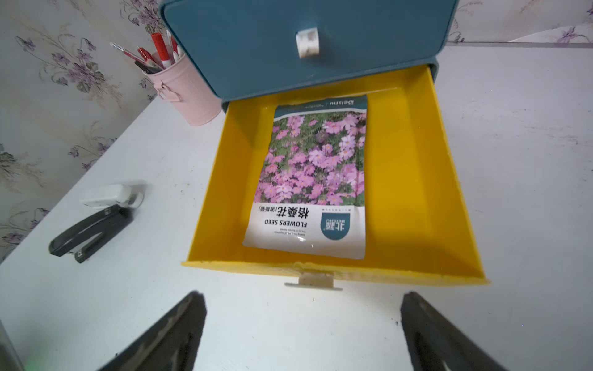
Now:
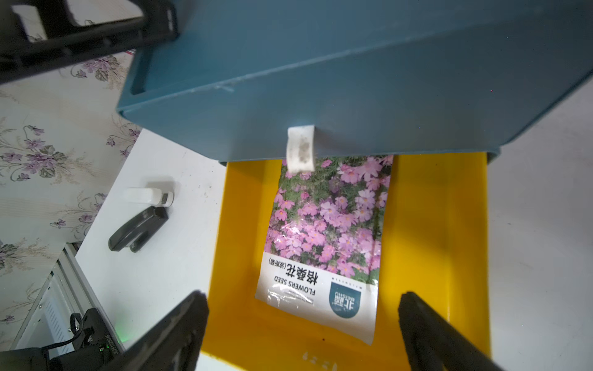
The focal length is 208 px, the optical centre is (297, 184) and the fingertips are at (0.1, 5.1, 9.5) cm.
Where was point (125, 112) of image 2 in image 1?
[168, 7]
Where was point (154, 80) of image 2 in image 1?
out of view
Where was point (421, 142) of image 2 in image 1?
[384, 49]
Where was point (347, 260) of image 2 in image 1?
[335, 192]
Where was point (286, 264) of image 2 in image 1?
[277, 207]
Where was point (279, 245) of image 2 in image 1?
[269, 194]
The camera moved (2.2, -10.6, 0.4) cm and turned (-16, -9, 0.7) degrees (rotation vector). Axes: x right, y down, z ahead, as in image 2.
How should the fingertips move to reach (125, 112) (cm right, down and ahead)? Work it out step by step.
In image 1: (168, 7)
Lens distortion: small
Corrected for the turn = (168, 7) rotated by (16, 9, -0.7) degrees = (172, -97)
Shift in y = -97 - 112 = -209 px
Pixels from centre = -97 - 184 = -281 px
Depth = (focal length * move down - pixels from centre * move ahead) / shift = (208 * (-10.6) - (-281) * 0.4) / (-209) = (-2204.8 - (-112.4)) / (-209) = -2092.4 / (-209) = 10.0 cm
Right of the camera ≈ -8.3 cm
Down from the camera ≈ -3.2 cm
Offset = (right, down, depth) - fingertips = (-8.3, -3.2, 10.0) - (0.1, 5.1, 9.5) = (-8.4, -8.3, 0.5) cm
Would closing now pinch that exact spot? no
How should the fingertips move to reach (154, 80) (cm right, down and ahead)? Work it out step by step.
In image 1: out of view, so can't triangulate
Estimated depth ≈ 10.4 cm
Right of the camera ≈ -7.2 cm
Down from the camera ≈ -4.9 cm
Offset = (right, down, depth) - fingertips = (-7.2, -4.9, 10.4) - (0.1, 5.1, 9.5) = (-7.3, -10.0, 0.9) cm
Would closing now pinch that exact spot? no
